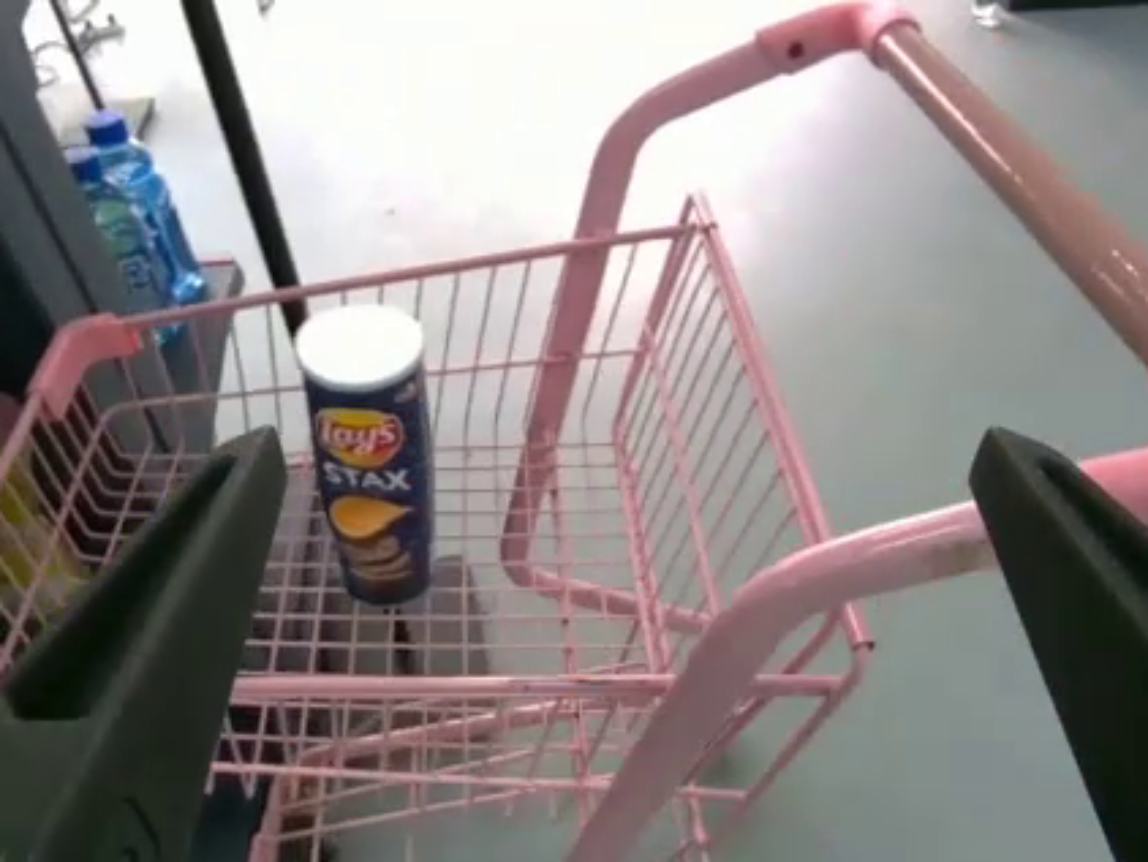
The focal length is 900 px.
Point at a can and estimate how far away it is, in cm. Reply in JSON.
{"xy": [360, 341], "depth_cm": 47.1}
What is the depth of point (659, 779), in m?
0.394
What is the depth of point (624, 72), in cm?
268.3
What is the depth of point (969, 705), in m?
1.144
